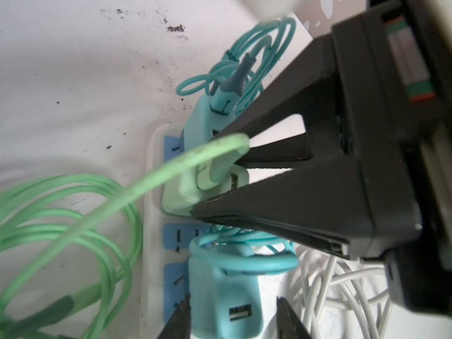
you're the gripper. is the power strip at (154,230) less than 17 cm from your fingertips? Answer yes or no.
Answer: Yes.
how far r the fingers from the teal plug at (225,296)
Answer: 1 cm.
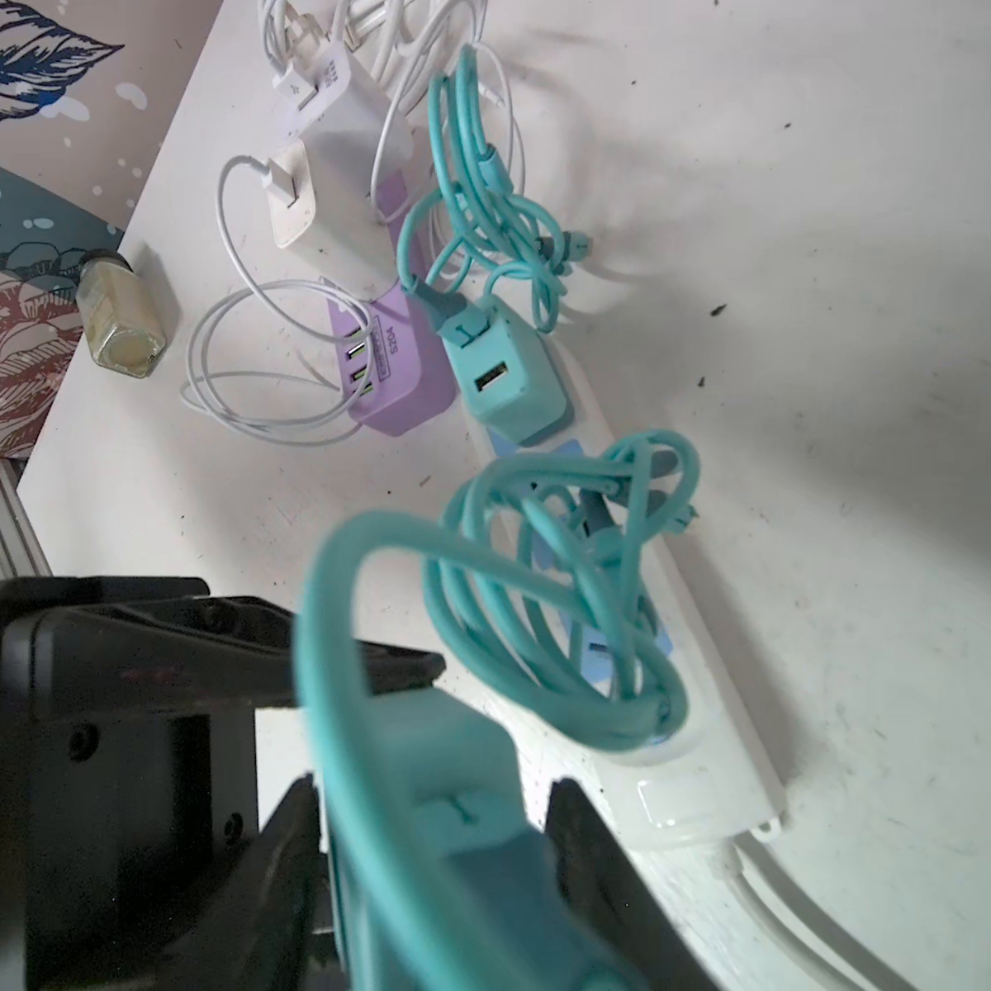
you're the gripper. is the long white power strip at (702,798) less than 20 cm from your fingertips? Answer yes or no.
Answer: Yes.
